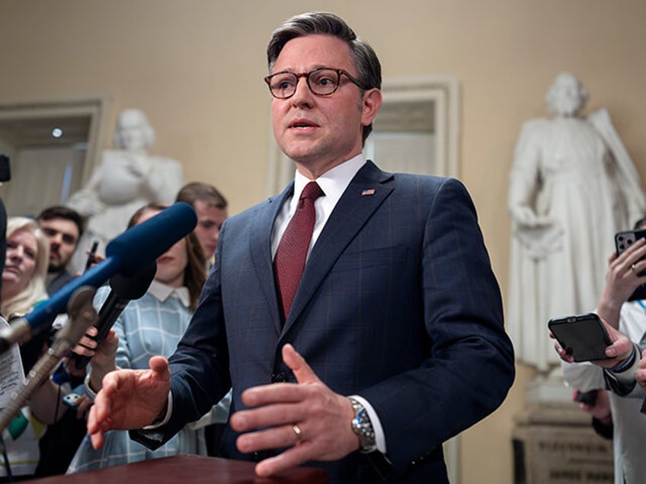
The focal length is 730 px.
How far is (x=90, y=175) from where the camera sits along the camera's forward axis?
22.6ft

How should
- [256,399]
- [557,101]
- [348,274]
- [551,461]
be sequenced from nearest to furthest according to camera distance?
[256,399], [348,274], [551,461], [557,101]

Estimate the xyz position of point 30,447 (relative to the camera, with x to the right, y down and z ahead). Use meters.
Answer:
(-1.08, 0.76, 2.71)

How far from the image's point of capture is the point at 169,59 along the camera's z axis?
715cm

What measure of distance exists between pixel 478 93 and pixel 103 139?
3503 mm

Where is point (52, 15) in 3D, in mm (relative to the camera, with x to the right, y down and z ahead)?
(-2755, -2312, 7488)

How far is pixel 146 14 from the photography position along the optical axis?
7.32 metres

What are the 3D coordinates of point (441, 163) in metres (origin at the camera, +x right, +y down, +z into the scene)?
(1.01, -0.68, 6.29)

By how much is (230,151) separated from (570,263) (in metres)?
3.15

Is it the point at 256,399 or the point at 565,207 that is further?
the point at 565,207

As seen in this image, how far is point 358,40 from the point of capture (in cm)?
173

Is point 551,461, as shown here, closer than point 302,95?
No

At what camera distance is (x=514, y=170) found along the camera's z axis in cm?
581

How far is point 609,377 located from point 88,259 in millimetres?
1795

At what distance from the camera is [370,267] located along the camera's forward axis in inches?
56.0

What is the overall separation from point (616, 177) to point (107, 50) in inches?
193

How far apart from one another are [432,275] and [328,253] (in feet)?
0.68

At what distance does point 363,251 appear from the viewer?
145cm

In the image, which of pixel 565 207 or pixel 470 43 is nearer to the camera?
pixel 565 207

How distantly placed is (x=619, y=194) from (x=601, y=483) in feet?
7.25

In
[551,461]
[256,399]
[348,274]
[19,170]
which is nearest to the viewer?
[256,399]

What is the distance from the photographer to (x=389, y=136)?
695 cm

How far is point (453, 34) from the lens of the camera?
661 cm
